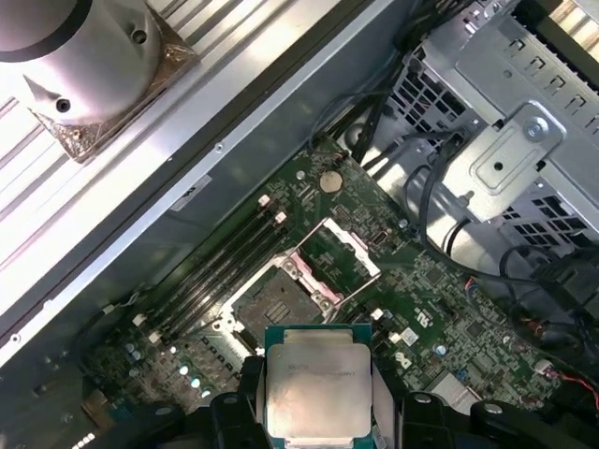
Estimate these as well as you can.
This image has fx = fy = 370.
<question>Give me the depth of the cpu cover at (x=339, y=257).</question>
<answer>32.9 cm</answer>
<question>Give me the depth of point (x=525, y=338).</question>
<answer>31.3 cm</answer>
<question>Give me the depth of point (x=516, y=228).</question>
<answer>33.2 cm</answer>
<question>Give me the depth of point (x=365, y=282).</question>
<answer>32.7 cm</answer>
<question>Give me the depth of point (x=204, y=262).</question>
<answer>32.8 cm</answer>
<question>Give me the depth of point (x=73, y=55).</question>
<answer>28.5 cm</answer>
